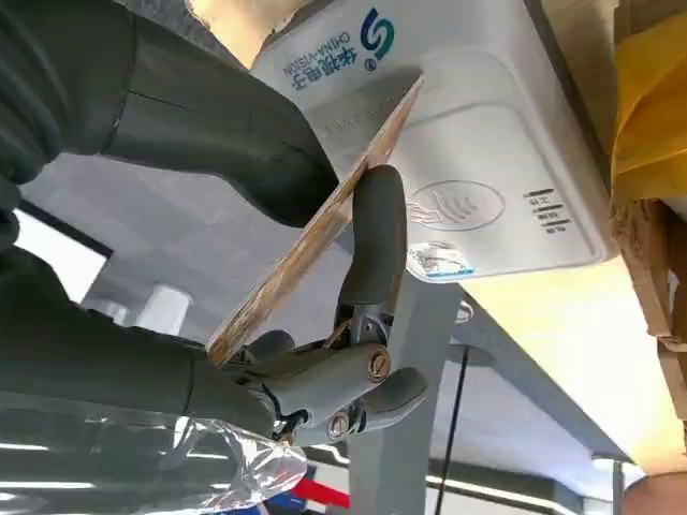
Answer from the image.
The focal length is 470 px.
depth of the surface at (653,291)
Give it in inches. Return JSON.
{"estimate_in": 3.5}

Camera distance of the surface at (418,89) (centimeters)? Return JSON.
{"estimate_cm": 11.8}

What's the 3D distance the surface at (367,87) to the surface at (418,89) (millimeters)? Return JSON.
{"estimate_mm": 14}

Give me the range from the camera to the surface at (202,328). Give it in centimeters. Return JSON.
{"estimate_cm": 325.9}

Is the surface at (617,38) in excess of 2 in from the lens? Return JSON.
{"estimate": true}

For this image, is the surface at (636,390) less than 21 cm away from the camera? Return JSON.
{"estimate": false}

